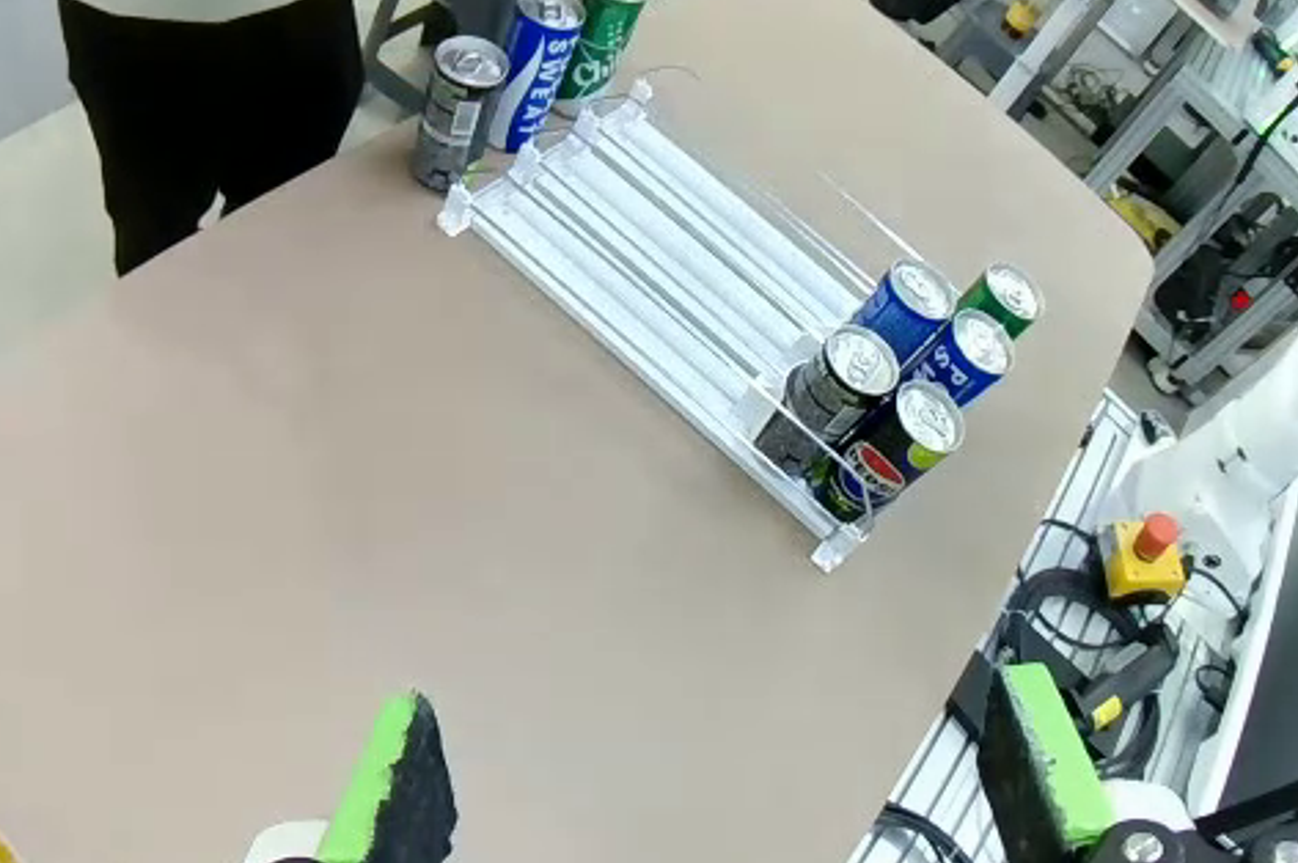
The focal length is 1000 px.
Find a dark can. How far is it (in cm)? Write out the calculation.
Location: (848, 377)
Edges: (794, 368), (855, 428)
Size in the image = sqrt((855 - 794)^2 + (428 - 368)^2) = 86 px
True size ≈ 5.5 cm
Distance from the camera = focal length * true size / size in the image = 1000 * 5.5 / 86 = 64.0 cm
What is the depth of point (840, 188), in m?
0.902
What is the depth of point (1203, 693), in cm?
92.5
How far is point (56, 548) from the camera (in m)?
0.498
